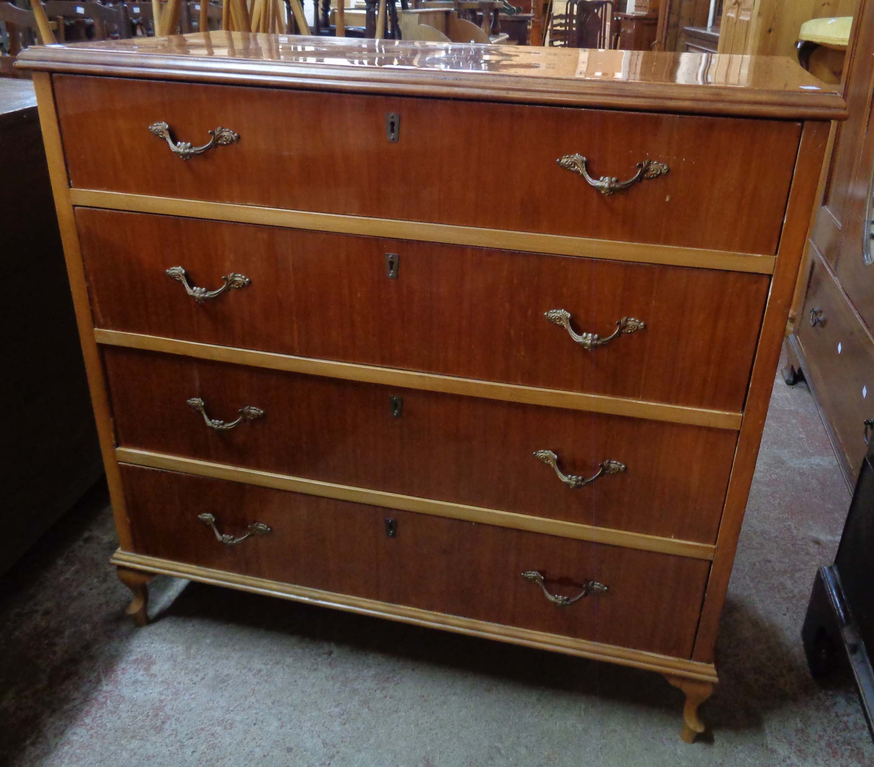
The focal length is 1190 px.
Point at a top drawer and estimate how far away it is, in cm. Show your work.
Position in the image: (437, 159)
Edges: (65, 128), (788, 185)
Size in the image = √((788 − 65)² + (185 − 128)²) = 725 px
Physical size ≈ 82.8 cm
Depth = focal length × physical size / size in the image = 1190 × 82.8 / 725 = 135.9 cm
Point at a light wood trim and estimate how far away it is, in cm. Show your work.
Position in the image: (427, 231)
Edges: (71, 194), (773, 262)
Size in the image = √((773 − 71)² + (262 − 194)²) = 705 px
Physical size ≈ 82.2 cm
Depth = focal length × physical size / size in the image = 1190 × 82.2 / 705 = 138.7 cm
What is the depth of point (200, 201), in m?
1.441
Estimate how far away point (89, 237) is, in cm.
150.3
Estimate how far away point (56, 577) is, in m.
1.872
